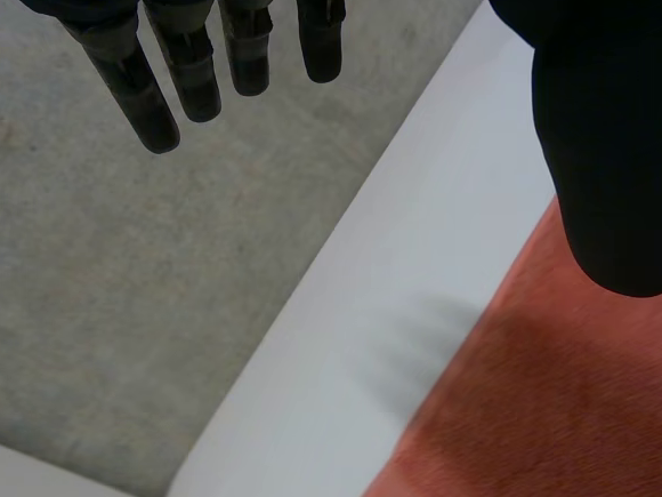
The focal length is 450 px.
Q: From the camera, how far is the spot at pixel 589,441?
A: approx. 20.2 cm
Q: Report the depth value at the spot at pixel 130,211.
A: approx. 57.9 cm
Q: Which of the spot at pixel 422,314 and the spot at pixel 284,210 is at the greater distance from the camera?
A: the spot at pixel 284,210
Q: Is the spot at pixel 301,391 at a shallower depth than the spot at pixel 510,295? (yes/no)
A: no
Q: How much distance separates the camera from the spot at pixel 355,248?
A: approx. 55.5 cm
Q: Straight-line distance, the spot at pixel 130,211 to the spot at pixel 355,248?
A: approx. 29.4 cm
